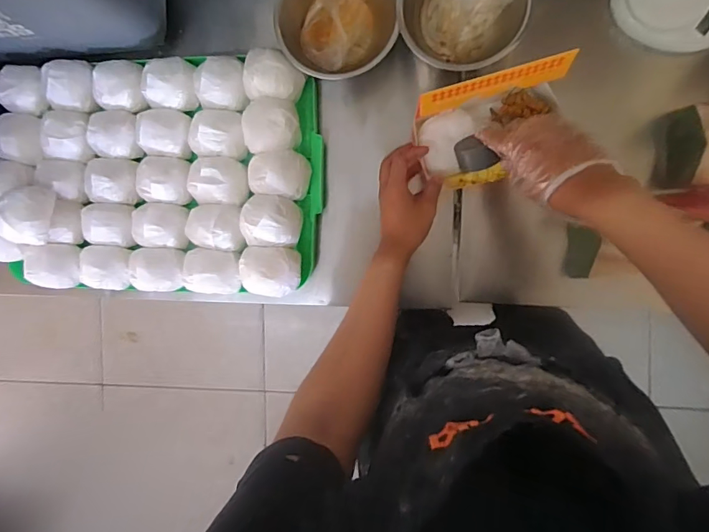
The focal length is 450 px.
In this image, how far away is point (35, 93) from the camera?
684mm

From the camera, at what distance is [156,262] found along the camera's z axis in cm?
66.4

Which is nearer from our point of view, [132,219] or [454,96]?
[454,96]

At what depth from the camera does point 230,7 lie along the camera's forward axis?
0.711 m

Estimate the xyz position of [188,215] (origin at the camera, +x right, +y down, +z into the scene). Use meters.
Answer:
(-0.255, -0.078, 0.669)

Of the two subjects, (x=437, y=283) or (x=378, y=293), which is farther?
(x=437, y=283)

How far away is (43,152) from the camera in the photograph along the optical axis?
2.278ft

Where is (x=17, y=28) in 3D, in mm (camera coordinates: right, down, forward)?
(-465, -328, 571)

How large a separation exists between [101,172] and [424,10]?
55.0cm

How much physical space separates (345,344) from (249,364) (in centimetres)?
119.9

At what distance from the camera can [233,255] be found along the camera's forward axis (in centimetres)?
66.7

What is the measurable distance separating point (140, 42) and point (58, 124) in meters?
0.189

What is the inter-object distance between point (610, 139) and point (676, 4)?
27.3 cm

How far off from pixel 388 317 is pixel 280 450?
19.7 cm

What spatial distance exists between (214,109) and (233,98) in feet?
0.113

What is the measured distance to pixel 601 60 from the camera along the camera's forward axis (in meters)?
0.832

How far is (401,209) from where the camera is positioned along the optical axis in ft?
1.886

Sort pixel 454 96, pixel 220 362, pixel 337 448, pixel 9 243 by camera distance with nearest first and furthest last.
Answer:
pixel 337 448 < pixel 454 96 < pixel 9 243 < pixel 220 362

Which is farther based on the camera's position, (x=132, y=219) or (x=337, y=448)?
(x=132, y=219)

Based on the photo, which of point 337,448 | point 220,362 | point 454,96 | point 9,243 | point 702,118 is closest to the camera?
point 337,448

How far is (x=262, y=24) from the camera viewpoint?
74.7 centimetres

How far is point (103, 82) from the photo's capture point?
667 millimetres

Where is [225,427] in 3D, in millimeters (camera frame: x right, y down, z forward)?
(-473, 579, 1643)
